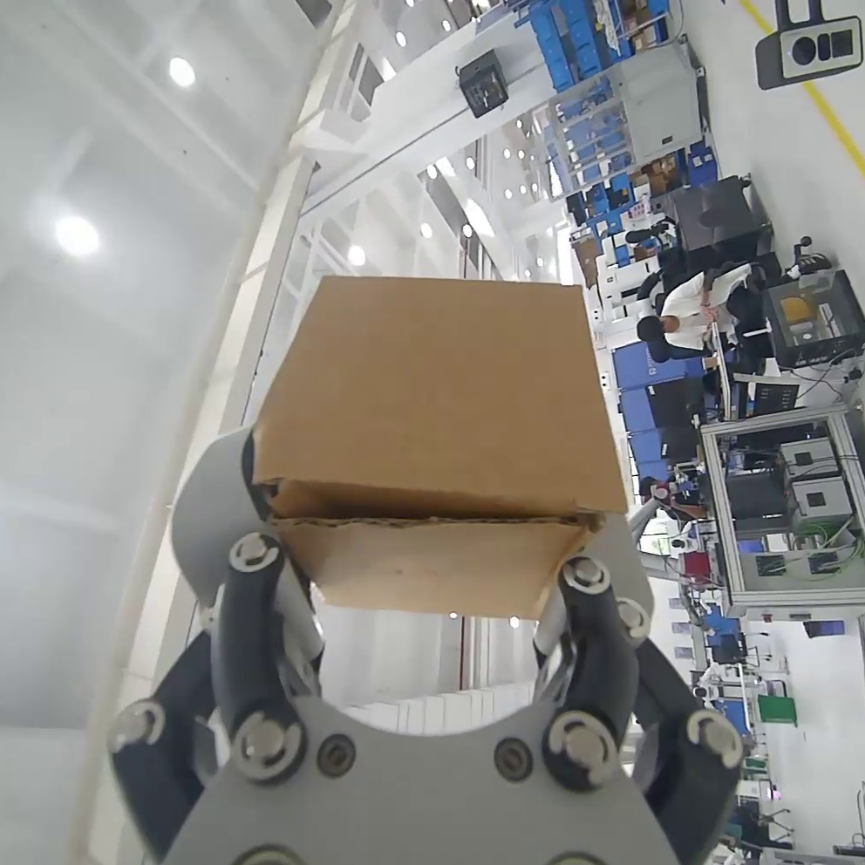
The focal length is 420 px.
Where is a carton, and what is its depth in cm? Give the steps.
Location: (438, 418)
Edges: (254, 436), (615, 456)
Span in pixels = √((615 − 254)² + (456 − 436)²) = 362 px
Physical span ≈ 7.8 cm
Depth = focal length × physical span ÷ span in pixels = 420 × 7.8 ÷ 362 = 9.0 cm
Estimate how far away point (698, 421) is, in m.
2.92
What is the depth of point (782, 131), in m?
2.60
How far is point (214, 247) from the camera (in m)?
5.31
